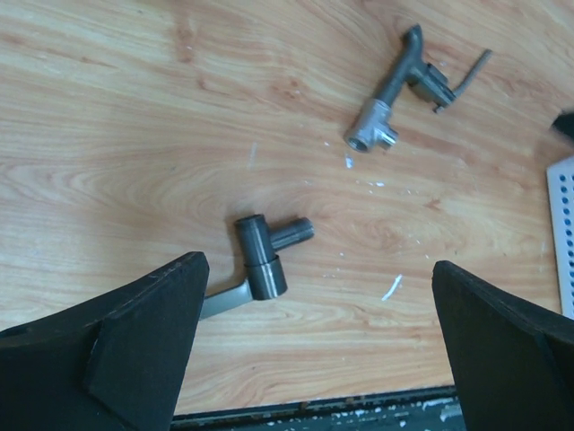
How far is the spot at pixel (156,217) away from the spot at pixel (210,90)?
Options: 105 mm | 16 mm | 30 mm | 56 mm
105 mm
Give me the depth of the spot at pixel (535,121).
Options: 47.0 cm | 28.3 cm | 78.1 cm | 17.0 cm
47.0 cm
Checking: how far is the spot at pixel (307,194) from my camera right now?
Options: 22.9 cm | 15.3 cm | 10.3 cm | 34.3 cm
34.3 cm
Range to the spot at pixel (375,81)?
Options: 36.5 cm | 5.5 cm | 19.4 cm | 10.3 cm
36.5 cm
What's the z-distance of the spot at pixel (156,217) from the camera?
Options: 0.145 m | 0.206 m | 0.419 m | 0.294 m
0.294 m
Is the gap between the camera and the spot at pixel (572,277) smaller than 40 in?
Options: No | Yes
Yes
